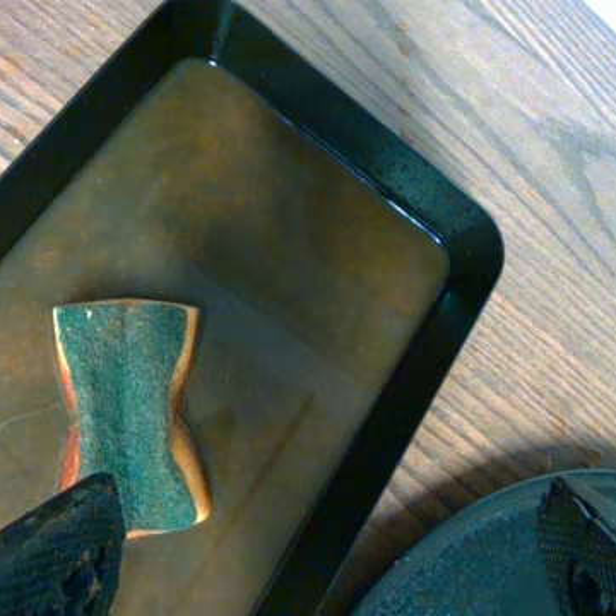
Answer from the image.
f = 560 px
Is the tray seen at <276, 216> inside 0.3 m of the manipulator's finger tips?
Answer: Yes
